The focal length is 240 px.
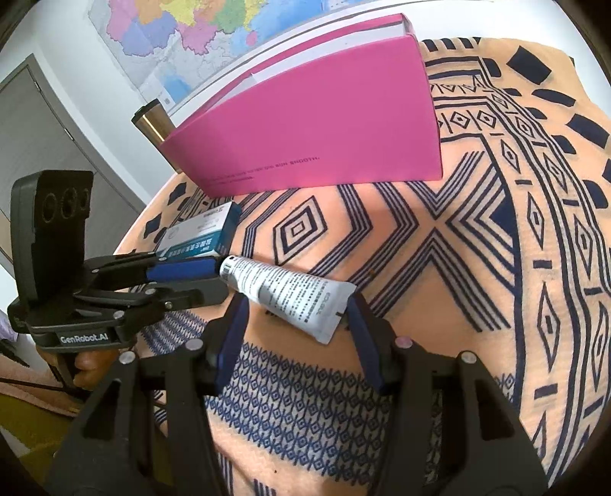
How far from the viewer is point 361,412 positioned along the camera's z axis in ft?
0.279

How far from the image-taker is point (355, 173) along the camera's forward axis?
0.580ft

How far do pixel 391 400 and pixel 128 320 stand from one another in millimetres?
147

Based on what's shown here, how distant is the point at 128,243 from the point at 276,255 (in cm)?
39.2

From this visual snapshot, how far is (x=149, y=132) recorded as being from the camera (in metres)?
0.418

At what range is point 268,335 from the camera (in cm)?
13.6

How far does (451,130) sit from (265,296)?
217 mm

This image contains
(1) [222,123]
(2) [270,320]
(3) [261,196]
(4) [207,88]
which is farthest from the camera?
(4) [207,88]

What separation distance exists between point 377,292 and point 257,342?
79 millimetres

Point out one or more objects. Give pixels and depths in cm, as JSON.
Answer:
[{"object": "pink box", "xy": [317, 118], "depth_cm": 14.5}, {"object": "brass-coloured cylinder", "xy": [153, 118], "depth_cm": 40.1}]

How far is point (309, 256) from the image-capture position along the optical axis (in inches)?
6.38

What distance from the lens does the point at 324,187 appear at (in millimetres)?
203

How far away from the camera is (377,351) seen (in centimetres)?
7.2

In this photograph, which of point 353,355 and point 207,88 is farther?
point 207,88

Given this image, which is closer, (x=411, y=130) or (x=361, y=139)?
(x=411, y=130)

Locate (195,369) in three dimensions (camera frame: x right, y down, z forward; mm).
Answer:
(-34, 43, 65)

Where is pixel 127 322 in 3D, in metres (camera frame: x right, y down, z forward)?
(-0.100, 0.048, 0.106)

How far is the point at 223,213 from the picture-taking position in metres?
0.222
